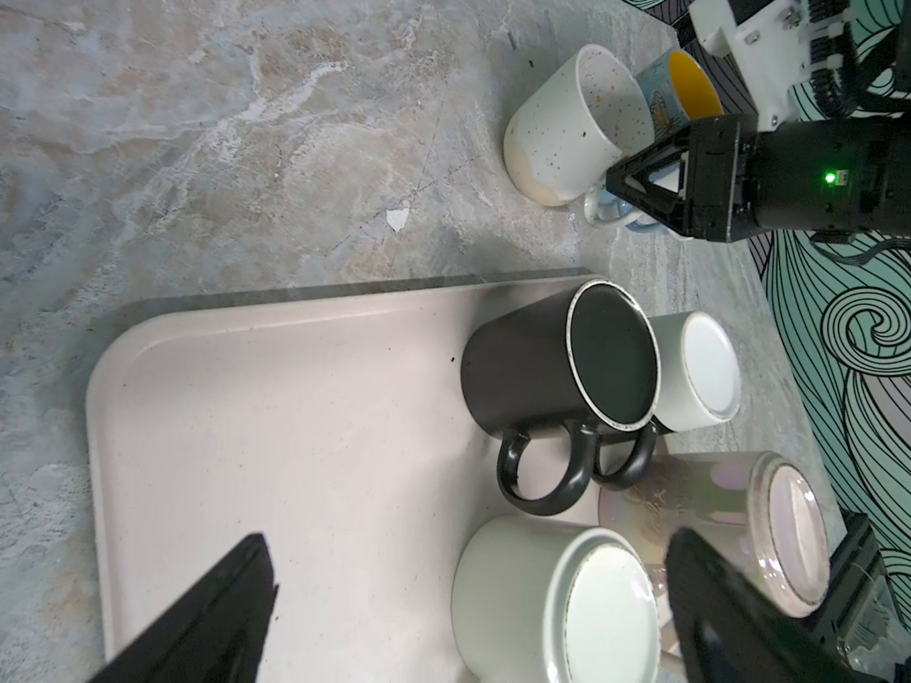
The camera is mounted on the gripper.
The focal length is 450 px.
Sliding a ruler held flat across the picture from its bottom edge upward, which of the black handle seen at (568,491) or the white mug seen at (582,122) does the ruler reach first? the black handle
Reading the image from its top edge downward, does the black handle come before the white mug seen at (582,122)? no
